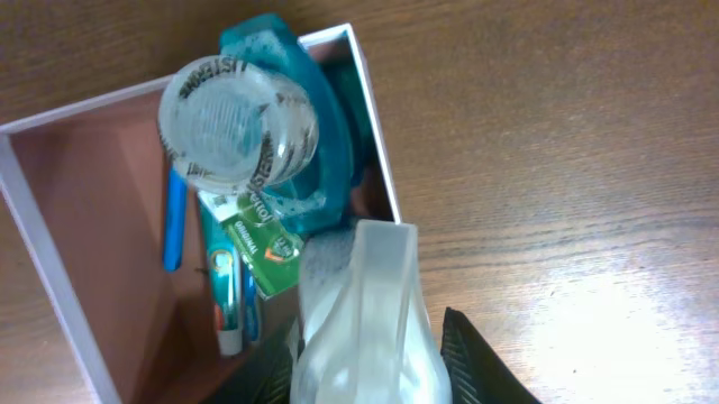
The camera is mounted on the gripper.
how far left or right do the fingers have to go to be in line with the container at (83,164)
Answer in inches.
left by 6.9 in
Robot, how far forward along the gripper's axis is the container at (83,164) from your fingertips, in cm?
approximately 14.7 cm
